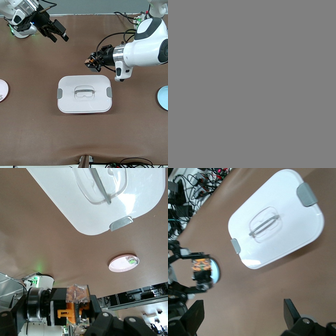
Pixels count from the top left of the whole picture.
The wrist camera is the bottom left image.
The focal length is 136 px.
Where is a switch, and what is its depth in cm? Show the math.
Position in the image: (77, 300)
Edge pixels: (66, 293), (89, 293)
Apparent size = 89 - 66 = 23 px
Physical size: about 2.4 cm
Distance = focal length * physical size / apparent size = 136 * 2.4 / 23 = 14.2 cm
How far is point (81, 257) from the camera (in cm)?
77.2
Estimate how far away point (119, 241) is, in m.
0.68
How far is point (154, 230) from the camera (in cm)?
63.0
